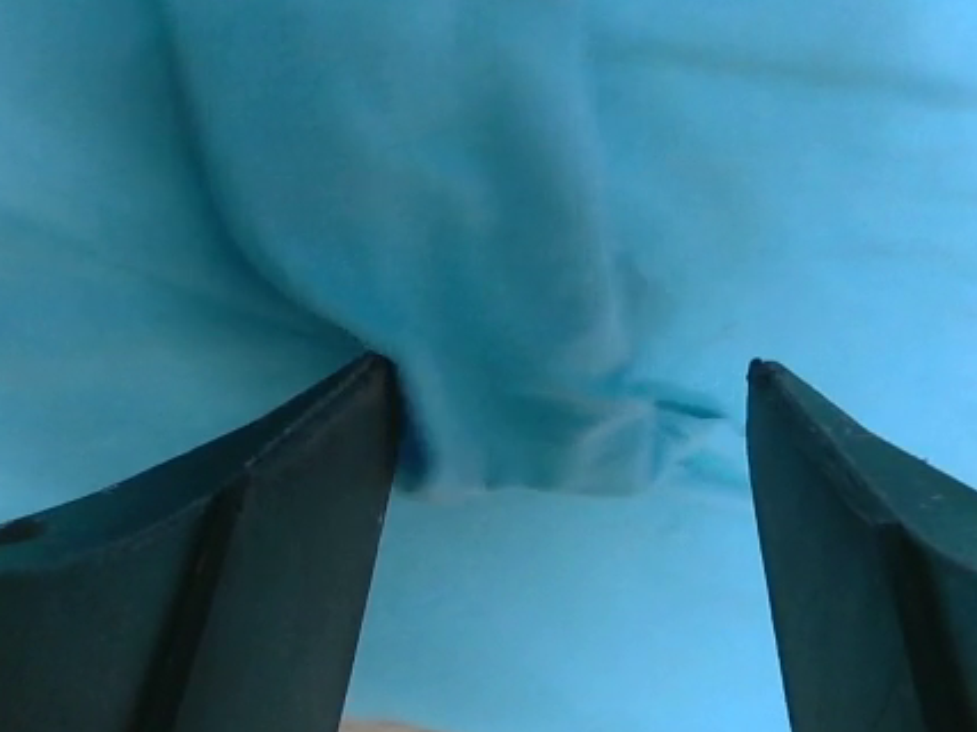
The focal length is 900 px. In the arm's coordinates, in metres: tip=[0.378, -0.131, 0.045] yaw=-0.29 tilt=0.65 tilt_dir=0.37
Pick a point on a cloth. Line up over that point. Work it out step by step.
Cloth: at (577, 62)
Spot straight below the gripper: (510, 309)
Gap right in the image ~ 0.015 m
Gap up in the image ~ 0.045 m
Image right, in the arm's axes = (cos(yaw), sin(yaw)) = (cos(-0.29), sin(-0.29)) = (0.958, -0.286)
Image up, in the arm's axes = (-sin(yaw), cos(yaw)) = (0.286, 0.958)
Move = gap right * image right + gap up * image up = 0.015 * (0.958, -0.286) + 0.045 * (0.286, 0.958) = (0.027, 0.039) m
New position = tip + move = (0.378, -0.131) + (0.027, 0.039) = (0.405, -0.092) m
Distance to move = sqrt(0.027**2 + 0.039**2) = 0.047 m
Lined up already (within 0.02 m)? 0.047 >= 0.02, so no
